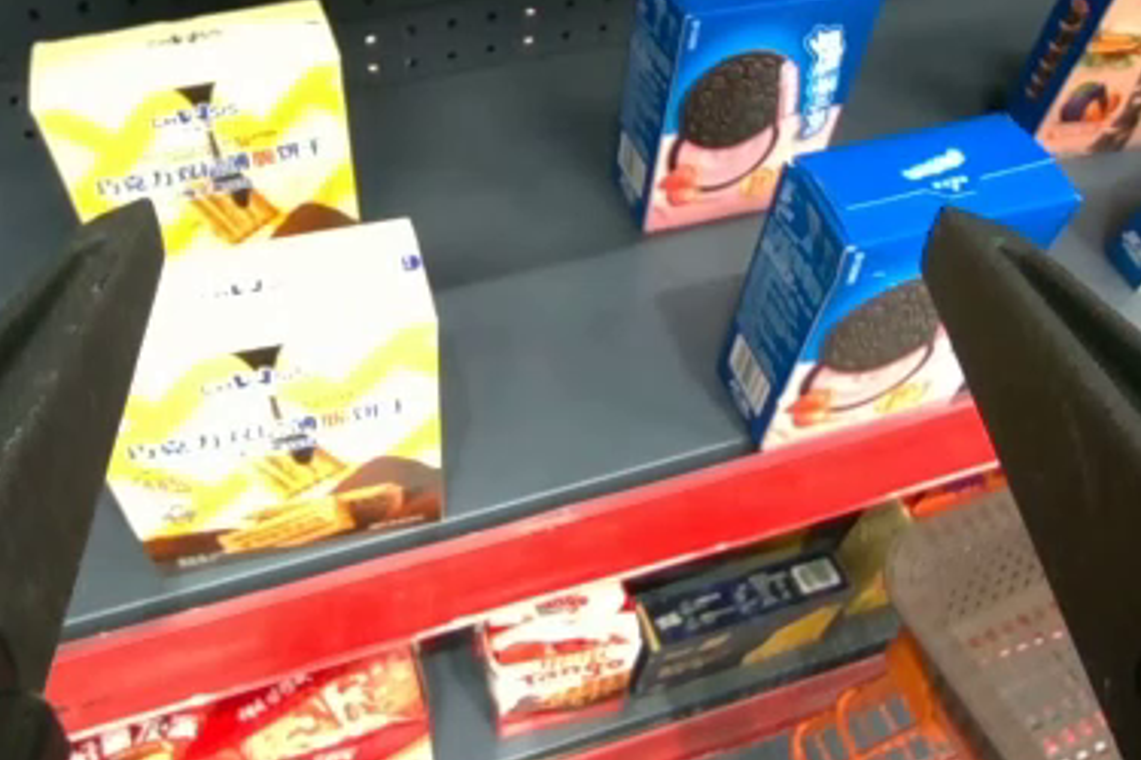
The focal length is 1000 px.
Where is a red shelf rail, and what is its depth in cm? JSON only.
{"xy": [278, 630], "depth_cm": 41.2}
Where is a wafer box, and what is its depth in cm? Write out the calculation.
Position in the image: (838, 357)
Opposite edges: (763, 447), (977, 118)
Size in the image = sqrt((977 - 763)^2 + (447 - 118)^2) = 392 px
Actual size ≈ 16.8 cm
Distance from the camera = focal length * actual size / size in the image = 1000 * 16.8 / 392 = 42.9 cm
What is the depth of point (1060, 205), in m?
0.372
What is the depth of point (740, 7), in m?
0.458
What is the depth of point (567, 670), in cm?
74.7
